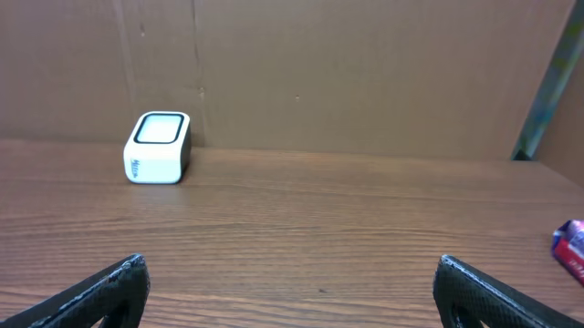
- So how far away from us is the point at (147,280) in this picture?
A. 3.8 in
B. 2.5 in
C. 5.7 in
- A
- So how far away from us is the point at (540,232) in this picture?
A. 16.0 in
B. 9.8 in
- A
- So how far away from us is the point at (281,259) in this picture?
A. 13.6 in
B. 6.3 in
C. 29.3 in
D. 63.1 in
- A
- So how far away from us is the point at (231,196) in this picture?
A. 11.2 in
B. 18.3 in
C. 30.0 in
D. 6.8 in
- B
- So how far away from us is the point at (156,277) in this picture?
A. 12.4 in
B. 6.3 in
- A
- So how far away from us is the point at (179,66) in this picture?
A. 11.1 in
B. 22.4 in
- B
